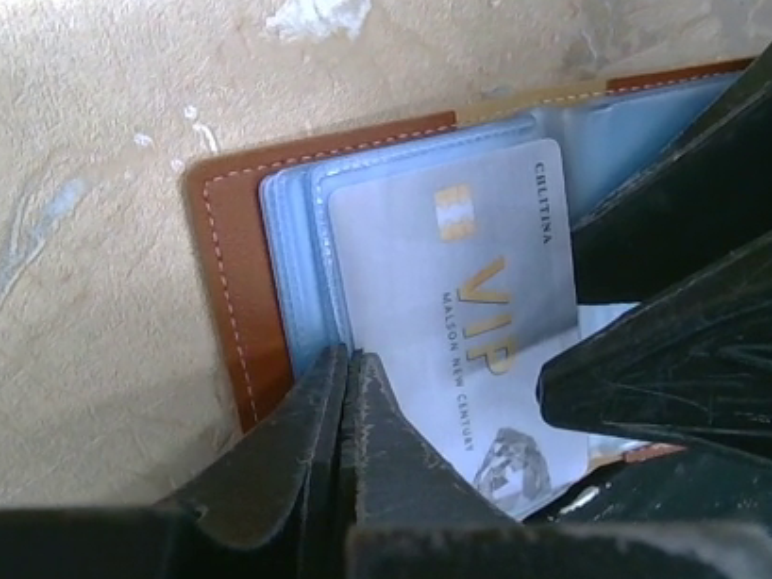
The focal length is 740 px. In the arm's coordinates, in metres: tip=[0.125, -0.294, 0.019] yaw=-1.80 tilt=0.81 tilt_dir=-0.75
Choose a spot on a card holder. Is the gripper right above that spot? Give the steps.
Card holder: pixel (234, 281)
Where the gripper would land: (329, 355)
Offset right in the picture ≈ -0.021 m
Offset up in the picture ≈ 0.018 m
Picture right, in the arm's axes = (cos(yaw), sin(yaw)) = (cos(-1.80), sin(-1.80)) = (-0.227, -0.974)
Picture up, in the arm's axes = (-sin(yaw), cos(yaw)) = (0.974, -0.227)
Move = offset right × picture right + offset up × picture up = -0.021 × (-0.227, -0.974) + 0.018 × (0.974, -0.227) = (0.022, 0.016) m
Goal = tip + move = (0.125, -0.294) + (0.022, 0.016) = (0.147, -0.278) m
Length of the move = √(0.022² + 0.016²) = 0.027 m
Lined up (within 0.02 m)? 0.027 ≥ 0.02, so no
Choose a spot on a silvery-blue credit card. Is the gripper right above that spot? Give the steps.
Silvery-blue credit card: pixel (461, 287)
Where the gripper would land: (329, 355)
Offset right in the picture ≈ 0.025 m
Offset up in the picture ≈ 0.014 m
Picture right, in the arm's axes = (cos(yaw), sin(yaw)) = (cos(-1.80), sin(-1.80)) = (-0.227, -0.974)
Picture up, in the arm's axes = (-sin(yaw), cos(yaw)) = (0.974, -0.227)
Move = offset right × picture right + offset up × picture up = 0.025 × (-0.227, -0.974) + 0.014 × (0.974, -0.227) = (0.008, -0.028) m
Goal = tip + move = (0.125, -0.294) + (0.008, -0.028) = (0.133, -0.322) m
Length of the move = √(0.008² + (-0.028)²) = 0.029 m
Lined up (within 0.02 m)? 0.029 ≥ 0.02, so no
